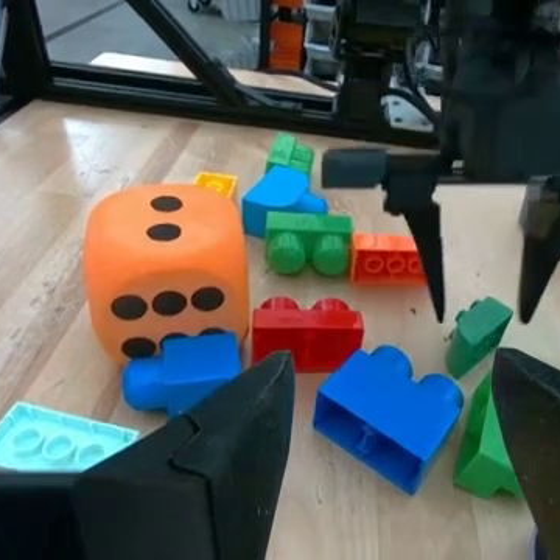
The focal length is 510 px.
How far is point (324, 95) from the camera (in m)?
0.60
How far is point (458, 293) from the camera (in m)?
0.38
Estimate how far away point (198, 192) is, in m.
0.29
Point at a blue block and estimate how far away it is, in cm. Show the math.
Position in the image: (383, 414)
Edge pixels: (330, 376), (442, 444)
Size in the image = sqrt((442 - 330)^2 + (444 - 376)^2) = 131 px
Actual size: about 6.4 cm
Distance = focal length * actual size / size in the image = 510 * 6.4 / 131 = 24.9 cm
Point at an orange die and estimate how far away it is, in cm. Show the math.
Position in the image: (165, 249)
Edge pixels: (86, 282), (247, 253)
Size in the image = sqrt((247 - 86)^2 + (282 - 253)^2) = 164 px
Actual size: about 7.8 cm
Distance = focal length * actual size / size in the image = 510 * 7.8 / 164 = 24.3 cm
